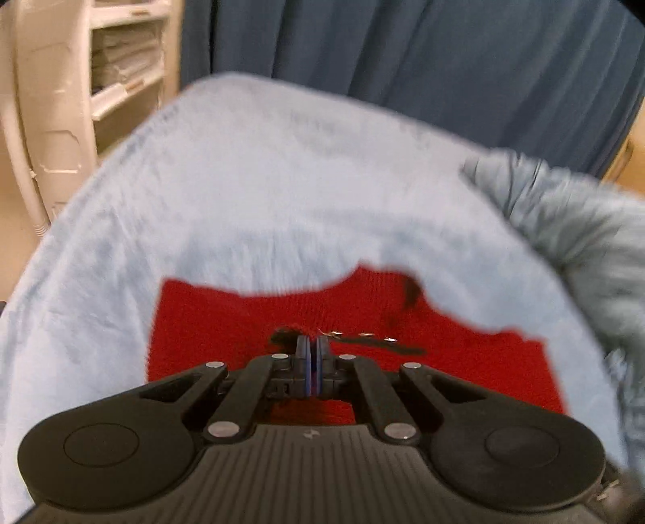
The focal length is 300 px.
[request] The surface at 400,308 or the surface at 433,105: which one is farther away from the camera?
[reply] the surface at 433,105
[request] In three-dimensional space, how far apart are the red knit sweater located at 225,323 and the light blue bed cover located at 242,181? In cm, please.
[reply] 27.6 centimeters
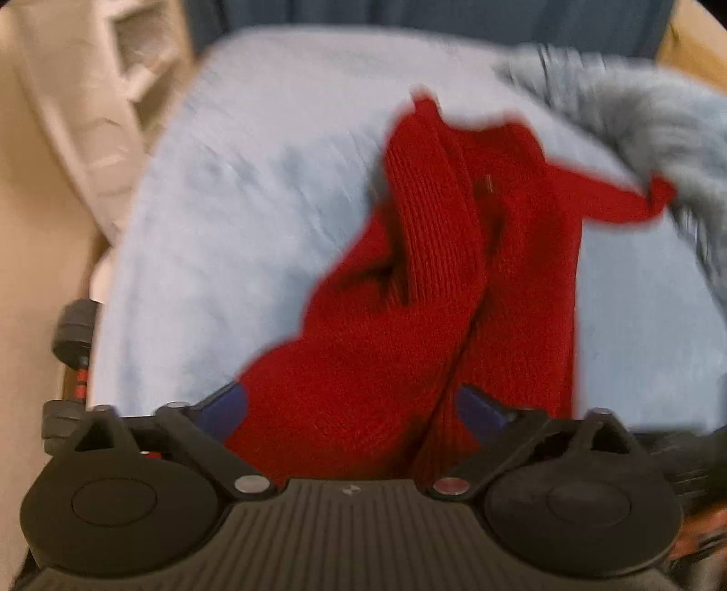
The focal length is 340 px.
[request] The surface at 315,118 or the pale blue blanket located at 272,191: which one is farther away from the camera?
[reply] the surface at 315,118
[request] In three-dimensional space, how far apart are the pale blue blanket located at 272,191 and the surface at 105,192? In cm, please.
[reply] 73.4 centimeters
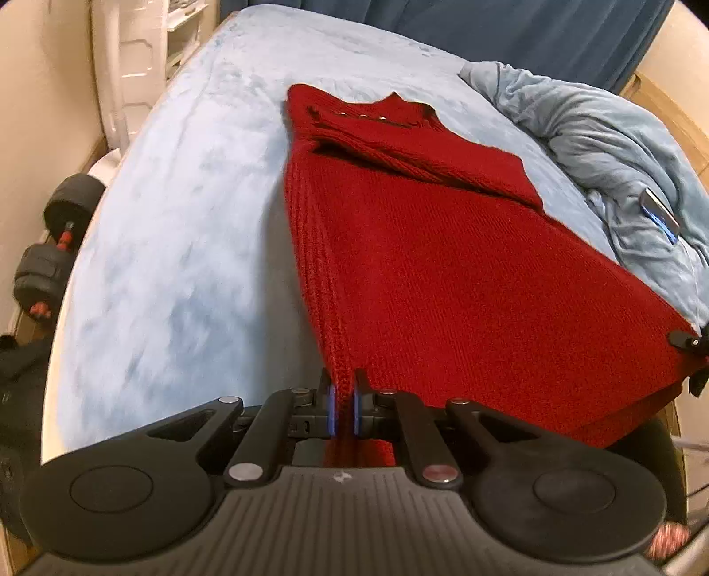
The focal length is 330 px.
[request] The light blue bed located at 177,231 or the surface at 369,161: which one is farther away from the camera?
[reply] the surface at 369,161
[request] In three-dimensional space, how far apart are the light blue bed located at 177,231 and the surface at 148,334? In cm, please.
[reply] 11.4 centimeters
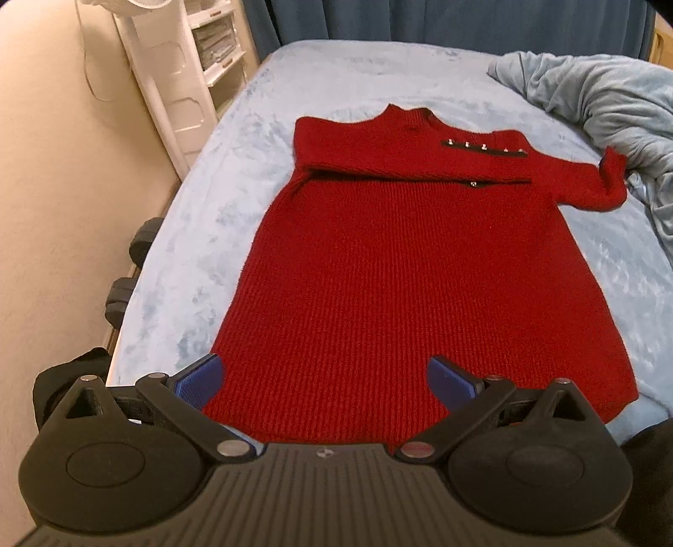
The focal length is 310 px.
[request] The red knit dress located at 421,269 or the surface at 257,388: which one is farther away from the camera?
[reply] the red knit dress located at 421,269
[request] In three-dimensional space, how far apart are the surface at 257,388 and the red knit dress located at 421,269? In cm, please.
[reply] 23.4 centimeters
